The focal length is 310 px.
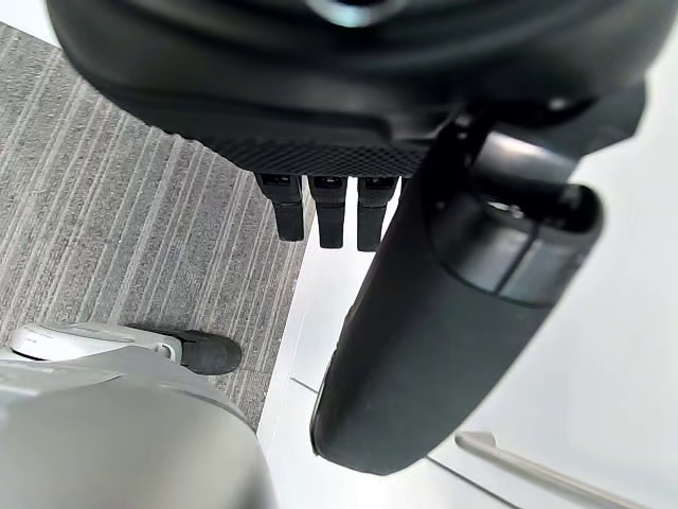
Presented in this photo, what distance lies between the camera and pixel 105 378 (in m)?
0.135

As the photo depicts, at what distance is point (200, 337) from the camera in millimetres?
555

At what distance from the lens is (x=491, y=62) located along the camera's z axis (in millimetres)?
41

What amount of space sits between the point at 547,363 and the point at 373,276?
18.6 cm

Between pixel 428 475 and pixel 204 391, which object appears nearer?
pixel 204 391

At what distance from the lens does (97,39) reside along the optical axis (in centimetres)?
4.2

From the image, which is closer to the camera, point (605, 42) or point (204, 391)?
point (605, 42)

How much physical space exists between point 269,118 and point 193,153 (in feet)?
2.103

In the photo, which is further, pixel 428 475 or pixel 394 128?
pixel 428 475

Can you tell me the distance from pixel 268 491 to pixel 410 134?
0.158 metres

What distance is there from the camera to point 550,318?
0.204 metres

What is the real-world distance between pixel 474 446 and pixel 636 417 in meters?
0.095

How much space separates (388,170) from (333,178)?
0.045 meters

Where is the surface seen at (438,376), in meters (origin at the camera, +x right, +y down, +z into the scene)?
(0.016, 0.021, 0.062)

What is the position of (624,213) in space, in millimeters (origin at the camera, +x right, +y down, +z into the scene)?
(159, -32, 187)

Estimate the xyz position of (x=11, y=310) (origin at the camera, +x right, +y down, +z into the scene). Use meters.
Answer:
(-0.498, 0.061, 0.451)

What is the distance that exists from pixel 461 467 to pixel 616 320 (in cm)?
14.2

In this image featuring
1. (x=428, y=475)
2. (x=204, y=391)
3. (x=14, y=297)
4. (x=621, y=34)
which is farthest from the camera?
(x=14, y=297)

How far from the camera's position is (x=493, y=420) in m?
0.216

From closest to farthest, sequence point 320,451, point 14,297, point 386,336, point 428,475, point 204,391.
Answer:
1. point 386,336
2. point 320,451
3. point 204,391
4. point 428,475
5. point 14,297

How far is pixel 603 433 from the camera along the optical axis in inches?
6.47

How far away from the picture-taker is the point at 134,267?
1.754 ft

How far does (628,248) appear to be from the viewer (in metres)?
0.180
